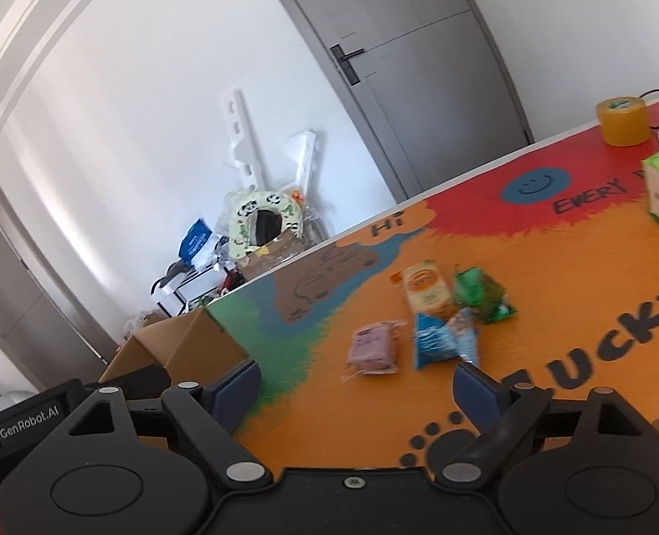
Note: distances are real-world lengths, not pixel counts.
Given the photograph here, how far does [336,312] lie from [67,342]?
109.89 inches

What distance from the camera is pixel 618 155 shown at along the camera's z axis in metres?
0.340

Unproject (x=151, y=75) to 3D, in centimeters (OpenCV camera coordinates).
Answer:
(-100.9, -107.4, 168.1)

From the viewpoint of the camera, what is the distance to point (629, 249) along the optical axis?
0.765 feet

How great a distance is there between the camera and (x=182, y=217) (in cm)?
211.6

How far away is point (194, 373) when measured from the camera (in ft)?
1.015

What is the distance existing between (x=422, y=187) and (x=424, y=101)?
0.468 metres

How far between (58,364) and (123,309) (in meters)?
0.712

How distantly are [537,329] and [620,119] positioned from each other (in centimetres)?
33.4

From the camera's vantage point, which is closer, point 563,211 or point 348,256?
point 563,211

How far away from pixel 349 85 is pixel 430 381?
1730 mm

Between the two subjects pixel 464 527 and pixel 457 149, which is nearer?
pixel 464 527

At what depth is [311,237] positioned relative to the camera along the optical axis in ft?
6.165

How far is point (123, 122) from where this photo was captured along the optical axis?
182.7cm

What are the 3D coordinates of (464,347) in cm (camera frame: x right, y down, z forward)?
(9.2, 5.5, 23.7)

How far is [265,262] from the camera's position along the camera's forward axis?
1.826m

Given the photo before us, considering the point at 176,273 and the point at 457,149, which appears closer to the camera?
the point at 457,149

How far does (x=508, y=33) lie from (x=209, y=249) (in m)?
1.930

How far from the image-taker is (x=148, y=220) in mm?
2148

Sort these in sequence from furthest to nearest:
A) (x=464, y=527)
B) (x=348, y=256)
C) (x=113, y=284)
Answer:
1. (x=113, y=284)
2. (x=348, y=256)
3. (x=464, y=527)

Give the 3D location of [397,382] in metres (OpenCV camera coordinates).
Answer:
(0.053, 0.090, 0.277)

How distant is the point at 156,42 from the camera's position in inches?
62.33

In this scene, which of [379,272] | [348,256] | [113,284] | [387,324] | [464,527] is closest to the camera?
[464,527]
